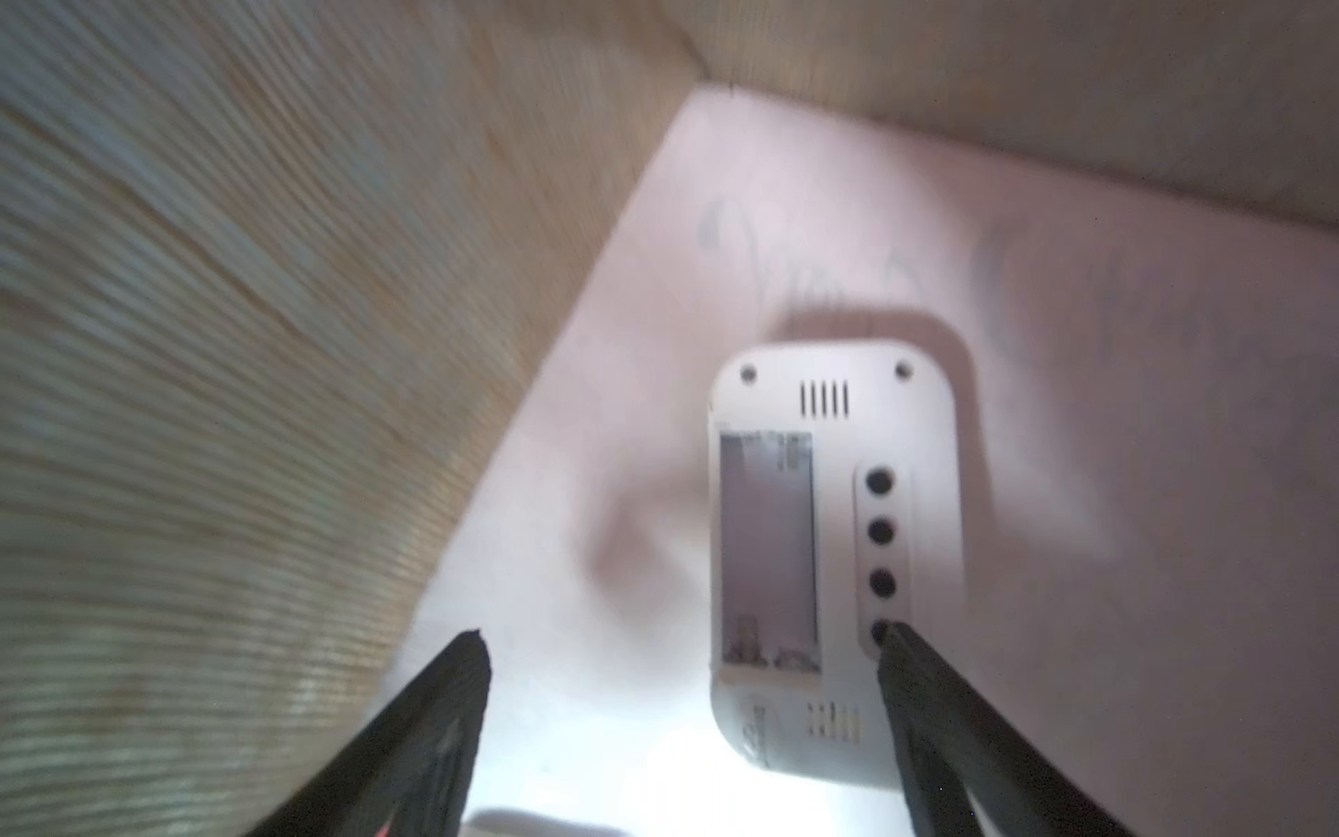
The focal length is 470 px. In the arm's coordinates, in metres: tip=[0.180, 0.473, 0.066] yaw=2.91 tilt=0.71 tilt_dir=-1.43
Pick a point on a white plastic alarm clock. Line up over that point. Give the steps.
White plastic alarm clock: pixel (830, 420)
Going straight down, the gripper lands at: (713, 625)
Error right in the picture ≈ 0.034 m
Error up in the picture ≈ 0.051 m
Picture right, in the arm's axes = (cos(yaw), sin(yaw)) = (cos(2.91), sin(2.91)) = (-0.973, 0.230)
Picture up, in the arm's axes = (-sin(yaw), cos(yaw)) = (-0.230, -0.973)
Move = error right × picture right + error up × picture up = 0.034 × (-0.973, 0.230) + 0.051 × (-0.230, -0.973) = (-0.045, -0.042) m
Target = tip + move = (0.180, 0.473) + (-0.045, -0.042) = (0.135, 0.431) m
Length of the move = √((-0.045)² + (-0.042)²) = 0.062 m
Lined up to begin with (within 0.02 m)? 0.062 ≥ 0.02, so no
